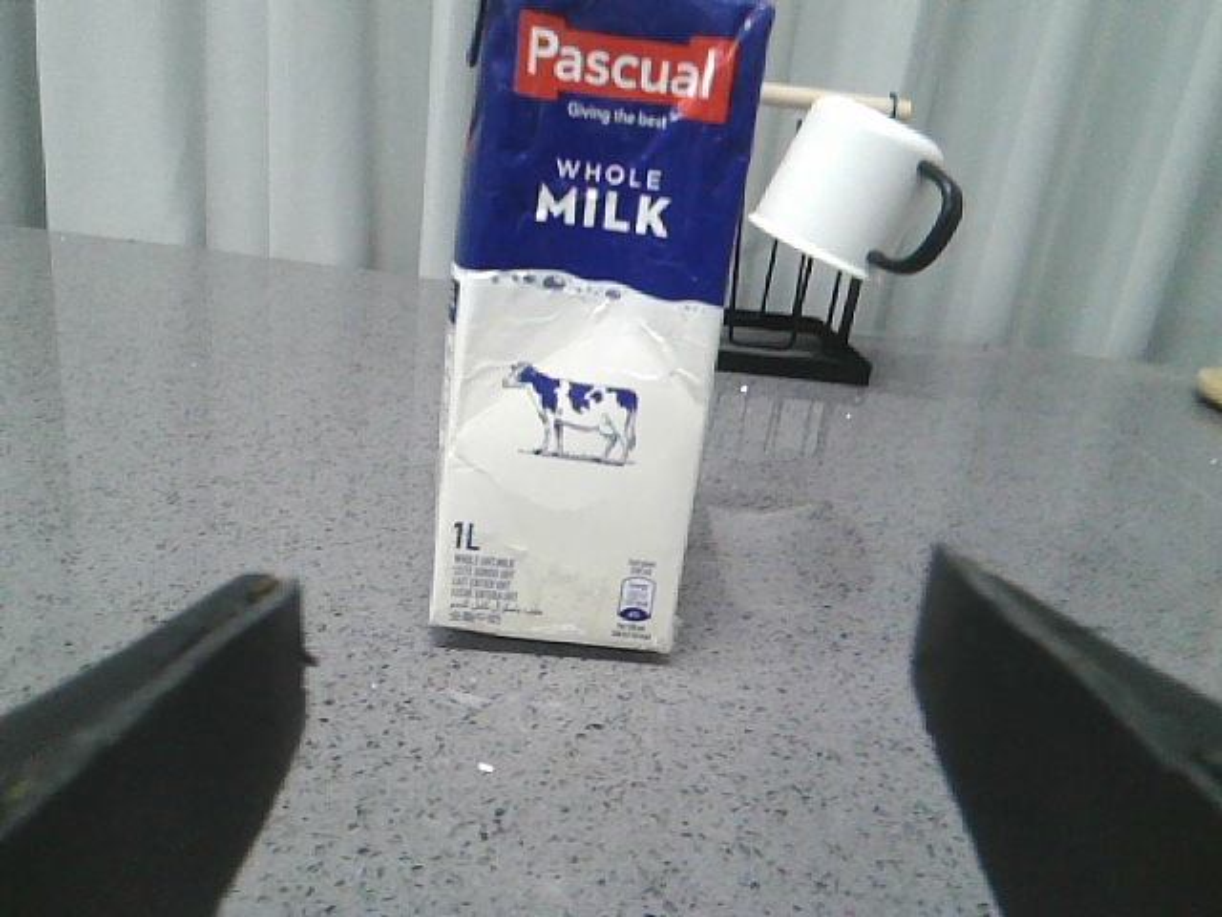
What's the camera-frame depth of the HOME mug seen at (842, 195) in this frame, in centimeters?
53.0 cm

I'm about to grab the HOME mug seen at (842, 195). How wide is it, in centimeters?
10.5 cm

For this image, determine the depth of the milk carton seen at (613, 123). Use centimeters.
24.1 cm

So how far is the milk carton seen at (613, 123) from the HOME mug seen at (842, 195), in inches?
12.6 in

